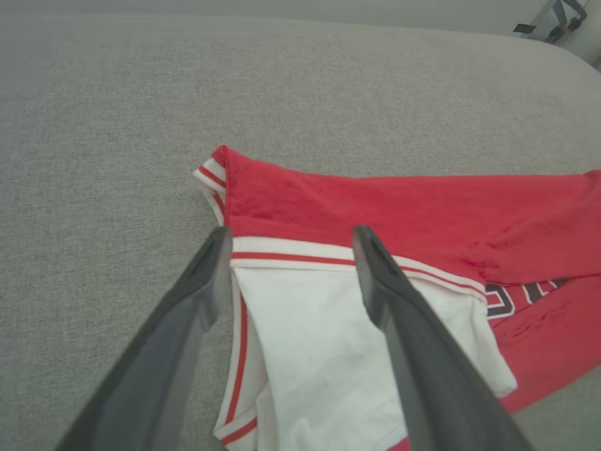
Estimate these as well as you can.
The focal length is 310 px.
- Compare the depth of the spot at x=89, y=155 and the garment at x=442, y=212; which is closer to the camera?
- The spot at x=89, y=155 is nearer.
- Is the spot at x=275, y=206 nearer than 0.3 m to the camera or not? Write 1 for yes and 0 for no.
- 1
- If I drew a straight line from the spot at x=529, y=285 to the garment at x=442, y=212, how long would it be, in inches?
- Just about 3.2 in.
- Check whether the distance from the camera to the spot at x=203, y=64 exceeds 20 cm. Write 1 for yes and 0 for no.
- 1
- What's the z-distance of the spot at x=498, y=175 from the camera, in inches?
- Estimated at 10.6 in.
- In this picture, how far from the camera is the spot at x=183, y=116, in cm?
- It's 22.8 cm away.
